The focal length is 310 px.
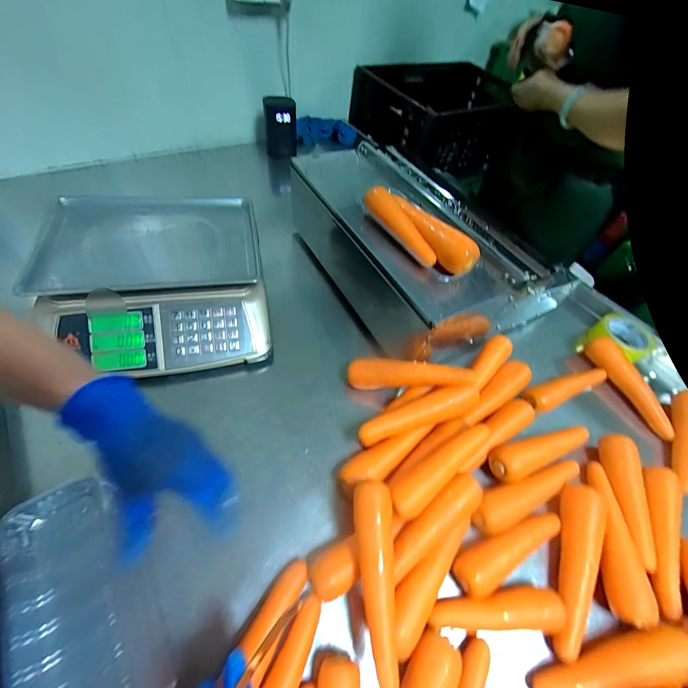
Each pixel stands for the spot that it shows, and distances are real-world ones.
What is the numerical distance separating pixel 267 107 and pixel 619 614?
1228mm

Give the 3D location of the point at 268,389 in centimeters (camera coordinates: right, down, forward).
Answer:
(-13.2, 7.9, 53.9)

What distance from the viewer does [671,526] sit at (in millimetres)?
426

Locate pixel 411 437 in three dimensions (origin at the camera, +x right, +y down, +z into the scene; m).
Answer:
(0.101, 0.139, 0.460)

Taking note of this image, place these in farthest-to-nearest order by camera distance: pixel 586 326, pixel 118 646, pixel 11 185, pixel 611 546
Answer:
1. pixel 11 185
2. pixel 586 326
3. pixel 611 546
4. pixel 118 646

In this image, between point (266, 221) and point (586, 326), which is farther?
point (266, 221)

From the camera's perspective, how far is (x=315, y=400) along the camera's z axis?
52.8cm

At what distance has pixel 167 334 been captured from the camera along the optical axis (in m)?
0.491

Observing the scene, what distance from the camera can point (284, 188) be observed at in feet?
3.430

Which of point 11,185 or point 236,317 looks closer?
point 236,317

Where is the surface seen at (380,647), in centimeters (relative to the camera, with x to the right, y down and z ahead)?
(3.6, 29.8, 30.2)

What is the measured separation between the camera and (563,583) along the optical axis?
1.263 ft

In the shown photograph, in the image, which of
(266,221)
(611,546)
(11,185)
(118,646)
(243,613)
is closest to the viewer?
(118,646)

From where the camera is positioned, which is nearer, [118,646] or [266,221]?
[118,646]

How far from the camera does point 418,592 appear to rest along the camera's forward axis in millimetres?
353

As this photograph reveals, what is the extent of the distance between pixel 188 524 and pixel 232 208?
54.2 cm

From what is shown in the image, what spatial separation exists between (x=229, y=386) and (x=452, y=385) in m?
0.371

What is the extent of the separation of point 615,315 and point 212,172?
3.772 feet

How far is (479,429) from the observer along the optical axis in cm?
44.3

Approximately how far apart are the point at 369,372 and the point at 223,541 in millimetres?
304

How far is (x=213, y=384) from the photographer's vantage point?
53.0 cm

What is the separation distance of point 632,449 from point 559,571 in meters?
0.226

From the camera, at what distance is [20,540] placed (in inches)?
12.51
